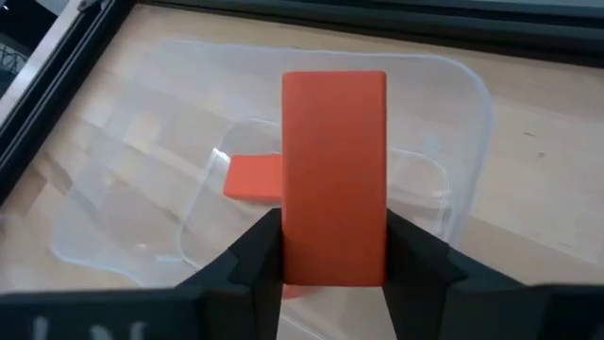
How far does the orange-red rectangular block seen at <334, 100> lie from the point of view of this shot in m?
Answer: Roughly 0.085 m.
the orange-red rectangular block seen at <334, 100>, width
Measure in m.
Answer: Probably around 0.028 m.
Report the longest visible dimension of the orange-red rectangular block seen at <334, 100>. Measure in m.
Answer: Around 0.059 m, longest side.
